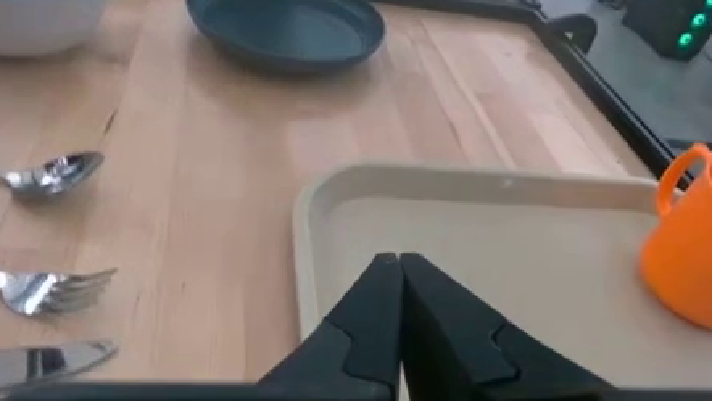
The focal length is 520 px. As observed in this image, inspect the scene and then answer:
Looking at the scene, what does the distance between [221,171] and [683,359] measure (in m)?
0.332

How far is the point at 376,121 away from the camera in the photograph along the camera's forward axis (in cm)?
46.0

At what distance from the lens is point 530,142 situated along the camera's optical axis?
1.604 ft

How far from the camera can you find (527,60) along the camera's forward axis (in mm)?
623

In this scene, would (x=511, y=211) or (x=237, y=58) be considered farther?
(x=237, y=58)

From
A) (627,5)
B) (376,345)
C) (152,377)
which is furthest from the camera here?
(627,5)

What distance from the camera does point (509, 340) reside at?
7.0cm

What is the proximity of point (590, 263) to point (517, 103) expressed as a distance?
210mm

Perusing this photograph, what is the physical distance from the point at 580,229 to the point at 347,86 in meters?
0.239

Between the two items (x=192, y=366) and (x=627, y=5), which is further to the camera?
(x=627, y=5)

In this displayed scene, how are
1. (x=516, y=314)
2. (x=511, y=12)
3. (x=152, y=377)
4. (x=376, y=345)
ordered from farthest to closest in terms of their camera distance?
1. (x=511, y=12)
2. (x=516, y=314)
3. (x=152, y=377)
4. (x=376, y=345)

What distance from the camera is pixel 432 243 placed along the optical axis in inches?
14.35

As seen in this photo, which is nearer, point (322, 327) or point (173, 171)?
point (322, 327)

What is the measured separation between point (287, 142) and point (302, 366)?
0.360 metres

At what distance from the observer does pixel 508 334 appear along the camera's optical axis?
72 millimetres

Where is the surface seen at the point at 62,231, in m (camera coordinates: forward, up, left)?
(0.307, -0.018, 0.176)

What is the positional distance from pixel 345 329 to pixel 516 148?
0.435 m

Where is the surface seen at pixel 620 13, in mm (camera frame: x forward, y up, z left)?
(3467, 1237, -1754)

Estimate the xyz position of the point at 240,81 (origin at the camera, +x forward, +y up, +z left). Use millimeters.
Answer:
(462, 106, 102)

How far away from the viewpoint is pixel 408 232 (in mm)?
367

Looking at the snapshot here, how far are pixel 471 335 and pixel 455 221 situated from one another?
320 millimetres

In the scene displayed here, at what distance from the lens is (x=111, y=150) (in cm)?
36.5

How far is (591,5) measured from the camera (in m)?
3.431
